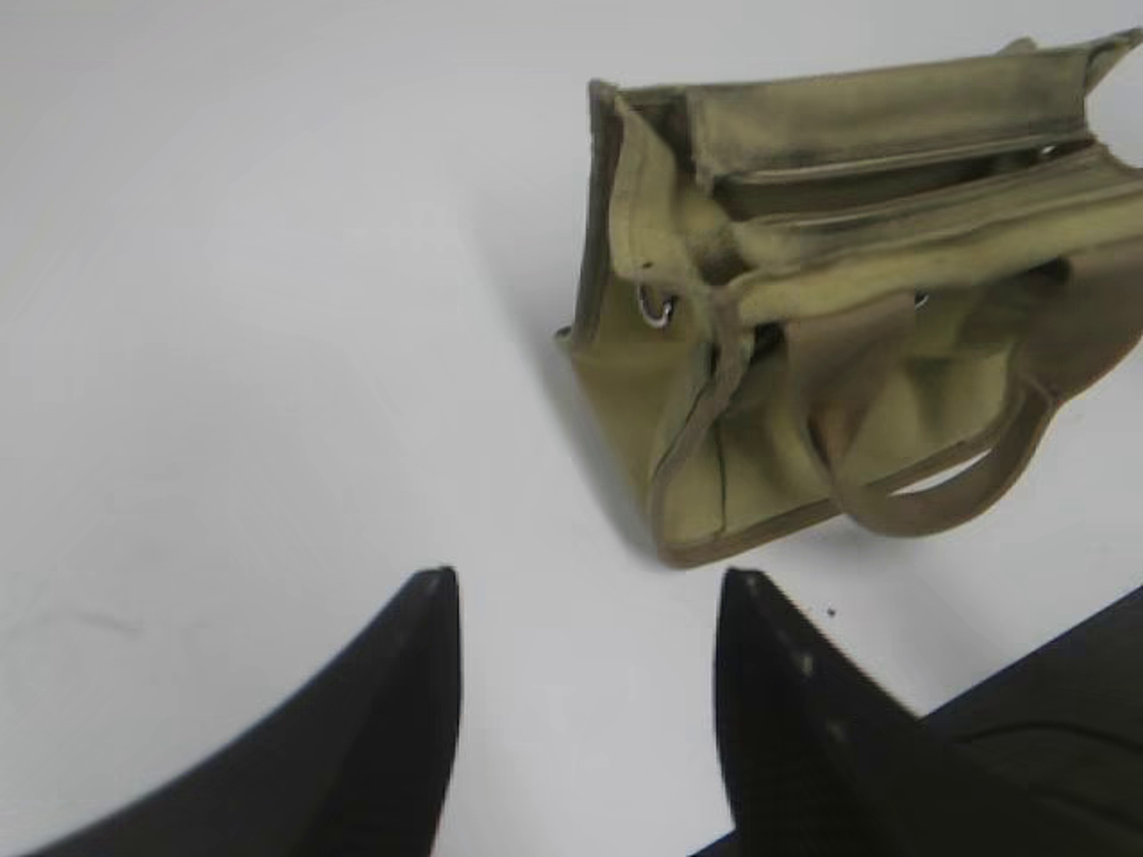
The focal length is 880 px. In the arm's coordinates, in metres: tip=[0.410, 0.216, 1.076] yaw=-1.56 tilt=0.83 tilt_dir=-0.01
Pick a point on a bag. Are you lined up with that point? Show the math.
Bag: at (840, 357)
Going straight down, the gripper lands at: (564, 781)
Offset right in the picture ≈ 0.093 m
Offset up in the picture ≈ 0.129 m
Picture right, in the arm's axes = (cos(yaw), sin(yaw)) = (cos(-1.56), sin(-1.56)) = (0.011, -1.000)
Picture up, in the arm's axes = (-sin(yaw), cos(yaw)) = (1.000, 0.011)
Move = offset right * picture right + offset up * picture up = 0.093 * (0.011, -1.000) + 0.129 * (1.000, 0.011) = (0.130, -0.092) m
Goal = tip + move = (0.410, 0.216) + (0.130, -0.092) = (0.540, 0.124) m
Distance to move = sqrt(0.130^2 + (-0.092)^2) = 0.159 m
Lined up (within 0.02 m)? 0.159 >= 0.02, so no
